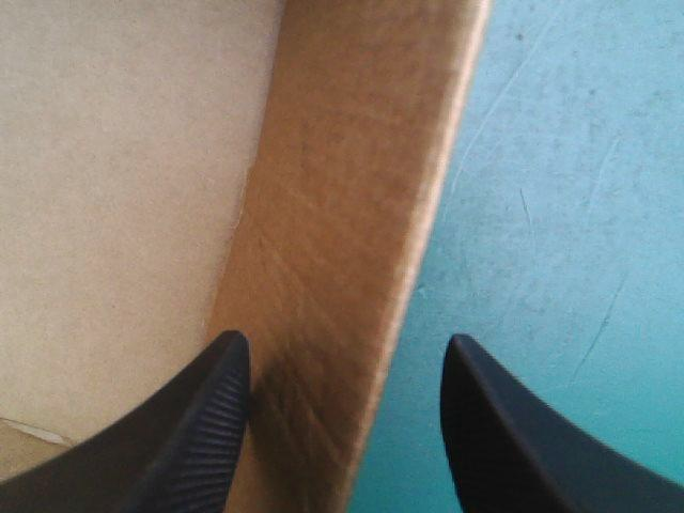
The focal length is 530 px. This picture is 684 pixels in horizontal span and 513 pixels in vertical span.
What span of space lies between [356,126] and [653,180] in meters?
0.13

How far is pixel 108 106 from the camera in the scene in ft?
0.57

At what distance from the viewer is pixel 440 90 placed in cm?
8.3

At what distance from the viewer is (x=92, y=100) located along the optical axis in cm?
17.3

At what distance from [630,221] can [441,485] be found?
121mm

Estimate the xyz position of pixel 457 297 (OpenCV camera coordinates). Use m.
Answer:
(0.042, 0.024, 0.192)

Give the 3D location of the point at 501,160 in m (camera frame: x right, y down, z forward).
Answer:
(0.055, -0.024, 0.182)

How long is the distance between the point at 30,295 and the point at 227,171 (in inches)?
3.21

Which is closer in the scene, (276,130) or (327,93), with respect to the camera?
(327,93)

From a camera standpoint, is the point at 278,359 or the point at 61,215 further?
the point at 61,215

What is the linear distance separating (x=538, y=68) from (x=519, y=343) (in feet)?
0.32

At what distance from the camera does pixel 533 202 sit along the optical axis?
185 mm

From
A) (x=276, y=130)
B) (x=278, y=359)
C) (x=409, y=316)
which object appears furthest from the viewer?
(x=409, y=316)

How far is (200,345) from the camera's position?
18.9cm

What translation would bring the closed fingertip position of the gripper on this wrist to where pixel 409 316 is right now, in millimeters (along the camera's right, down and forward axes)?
(24, -1, 70)

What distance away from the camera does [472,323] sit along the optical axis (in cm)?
19.4

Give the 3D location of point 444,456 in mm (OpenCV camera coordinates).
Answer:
(39, 86, 203)

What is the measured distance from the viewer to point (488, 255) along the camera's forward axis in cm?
18.9

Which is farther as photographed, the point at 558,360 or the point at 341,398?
the point at 558,360

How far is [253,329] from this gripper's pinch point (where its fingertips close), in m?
0.03

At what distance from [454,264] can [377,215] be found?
10.3cm

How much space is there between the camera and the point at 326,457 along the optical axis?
0.10 m

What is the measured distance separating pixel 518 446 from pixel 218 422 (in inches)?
2.01

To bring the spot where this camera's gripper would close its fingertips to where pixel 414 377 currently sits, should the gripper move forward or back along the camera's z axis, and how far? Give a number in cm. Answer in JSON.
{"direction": "forward", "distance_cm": 7.4}

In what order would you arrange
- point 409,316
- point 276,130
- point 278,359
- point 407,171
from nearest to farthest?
point 407,171
point 278,359
point 276,130
point 409,316

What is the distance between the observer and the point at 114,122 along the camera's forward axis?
0.17m

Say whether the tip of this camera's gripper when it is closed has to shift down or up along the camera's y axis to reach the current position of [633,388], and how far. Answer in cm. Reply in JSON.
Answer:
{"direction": "down", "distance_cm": 2.7}
